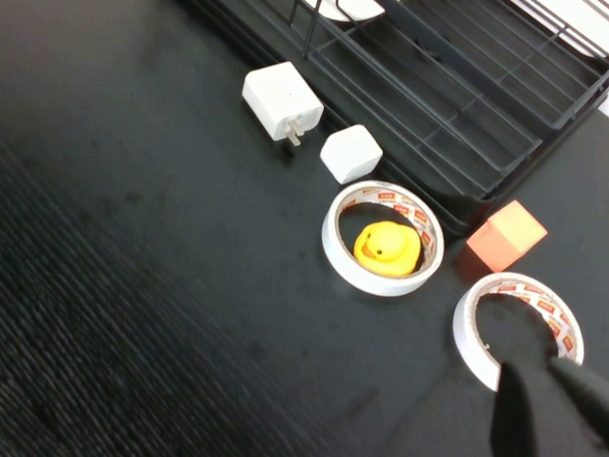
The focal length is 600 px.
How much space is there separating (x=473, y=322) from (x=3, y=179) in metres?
0.34

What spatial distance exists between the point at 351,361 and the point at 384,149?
0.603 ft

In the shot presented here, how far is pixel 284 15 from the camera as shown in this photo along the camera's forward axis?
552mm

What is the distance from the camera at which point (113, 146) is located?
45.2cm

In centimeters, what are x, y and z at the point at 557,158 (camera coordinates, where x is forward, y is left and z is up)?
(57.7, -23.8, 6.6)

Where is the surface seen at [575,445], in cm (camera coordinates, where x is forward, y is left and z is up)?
(8.6, -3.8, -3.1)

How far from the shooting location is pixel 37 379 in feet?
1.17

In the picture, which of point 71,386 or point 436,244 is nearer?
point 71,386

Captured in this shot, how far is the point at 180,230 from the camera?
43.1 cm

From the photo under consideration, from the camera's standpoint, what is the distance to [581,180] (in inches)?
22.38

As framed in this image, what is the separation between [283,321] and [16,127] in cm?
23.9

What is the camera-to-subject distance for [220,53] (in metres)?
0.53

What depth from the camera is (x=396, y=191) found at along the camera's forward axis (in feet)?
1.58

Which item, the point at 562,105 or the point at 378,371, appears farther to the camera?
the point at 562,105

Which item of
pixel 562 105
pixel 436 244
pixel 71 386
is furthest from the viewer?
pixel 562 105

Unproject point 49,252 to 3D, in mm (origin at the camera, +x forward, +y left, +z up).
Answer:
(398, 167, -16)

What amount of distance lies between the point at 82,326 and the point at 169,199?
0.368 ft

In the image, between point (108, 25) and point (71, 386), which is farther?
point (108, 25)

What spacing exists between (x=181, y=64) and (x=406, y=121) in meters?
0.20

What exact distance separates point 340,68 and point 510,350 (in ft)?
0.90

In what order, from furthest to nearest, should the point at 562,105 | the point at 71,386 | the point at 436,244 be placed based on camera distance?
1. the point at 562,105
2. the point at 436,244
3. the point at 71,386

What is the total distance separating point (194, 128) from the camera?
481 millimetres

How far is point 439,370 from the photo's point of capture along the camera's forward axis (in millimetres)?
426
